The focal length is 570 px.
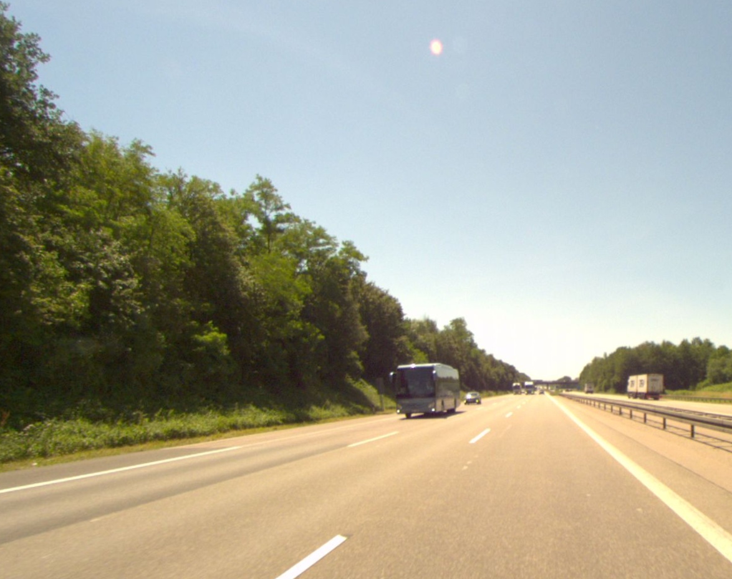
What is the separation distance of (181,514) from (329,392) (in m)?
39.2

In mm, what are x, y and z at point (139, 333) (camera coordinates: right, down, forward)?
(-9379, 2277, 29411)

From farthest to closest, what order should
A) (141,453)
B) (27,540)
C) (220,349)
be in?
(220,349) → (141,453) → (27,540)

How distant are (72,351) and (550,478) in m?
21.0

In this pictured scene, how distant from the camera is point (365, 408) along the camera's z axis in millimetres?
47856

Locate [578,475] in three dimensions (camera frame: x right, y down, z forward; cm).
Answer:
(389, 341, 966)

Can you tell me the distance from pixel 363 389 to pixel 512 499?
50007mm

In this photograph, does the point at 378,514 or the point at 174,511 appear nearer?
the point at 378,514

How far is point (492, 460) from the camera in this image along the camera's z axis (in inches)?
502

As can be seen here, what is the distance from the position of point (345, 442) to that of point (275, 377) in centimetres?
2190

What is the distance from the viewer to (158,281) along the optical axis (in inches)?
1261

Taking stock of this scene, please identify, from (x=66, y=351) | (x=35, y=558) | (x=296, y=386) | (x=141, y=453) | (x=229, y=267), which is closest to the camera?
(x=35, y=558)

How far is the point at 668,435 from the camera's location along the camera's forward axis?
1618cm

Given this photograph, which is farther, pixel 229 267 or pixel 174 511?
pixel 229 267

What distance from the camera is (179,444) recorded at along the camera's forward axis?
23.9 meters

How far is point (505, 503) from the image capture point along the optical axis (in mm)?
7725

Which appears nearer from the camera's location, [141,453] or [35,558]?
[35,558]

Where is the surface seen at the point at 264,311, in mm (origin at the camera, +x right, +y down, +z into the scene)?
(-5795, 1669, 39957)

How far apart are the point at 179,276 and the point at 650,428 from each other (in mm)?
24754

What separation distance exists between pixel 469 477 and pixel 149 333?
2253cm

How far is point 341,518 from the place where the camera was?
25.4ft

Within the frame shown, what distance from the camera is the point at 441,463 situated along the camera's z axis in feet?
42.5

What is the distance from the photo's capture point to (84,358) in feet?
86.1
